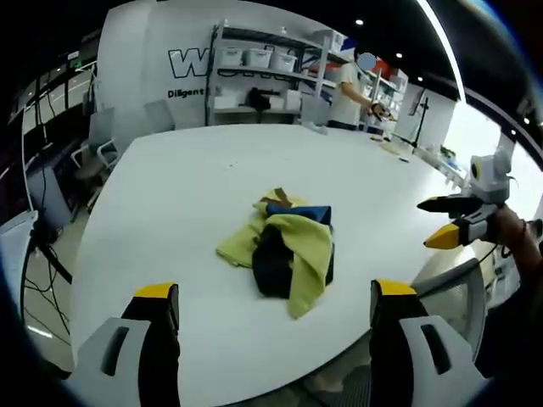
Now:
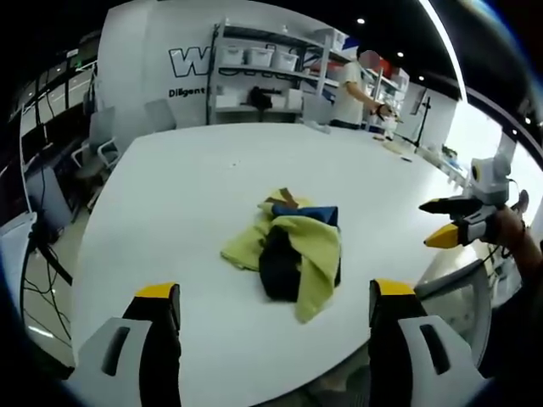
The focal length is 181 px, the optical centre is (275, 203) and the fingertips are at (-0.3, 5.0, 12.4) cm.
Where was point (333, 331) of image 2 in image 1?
[325, 329]
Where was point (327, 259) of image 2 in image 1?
[319, 256]
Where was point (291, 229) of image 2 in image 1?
[284, 227]
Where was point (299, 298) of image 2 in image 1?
[290, 294]
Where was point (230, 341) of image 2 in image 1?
[224, 336]
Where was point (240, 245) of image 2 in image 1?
[235, 243]
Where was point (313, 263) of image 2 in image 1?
[305, 260]
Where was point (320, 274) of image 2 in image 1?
[311, 271]
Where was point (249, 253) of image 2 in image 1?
[244, 250]
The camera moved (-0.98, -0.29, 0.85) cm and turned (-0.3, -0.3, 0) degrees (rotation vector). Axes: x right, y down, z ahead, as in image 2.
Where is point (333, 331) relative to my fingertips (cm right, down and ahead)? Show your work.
In image 1: (325, 329)
Lens distortion: too large to triangulate
Estimated depth ≈ 21.1 cm
Right of the camera ≈ 8.8 cm
Down from the camera ≈ 19.4 cm
From the fingertips = (right, down, depth) - fingertips = (8.8, 19.4, 21.1) - (-0.3, 5.0, 12.4) = (9.1, 14.4, 8.7) cm
Between the fingers? no
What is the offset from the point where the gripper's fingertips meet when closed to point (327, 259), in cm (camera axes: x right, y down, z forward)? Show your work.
In image 1: (319, 256)
Lens distortion: small
Without the rotation = (319, 256) rotated by (0.3, 0.3, 0) degrees = (320, 255)
Disparity in x = 320 - 327 = -7 px, too small to triangulate
Estimated depth ≈ 24.8 cm
Right of the camera ≈ 7.7 cm
Down from the camera ≈ 8.2 cm
From the fingertips = (right, down, depth) - fingertips = (7.7, 8.2, 24.8) - (-0.3, 5.0, 12.4) = (8.0, 3.2, 12.4) cm
Between the fingers? no
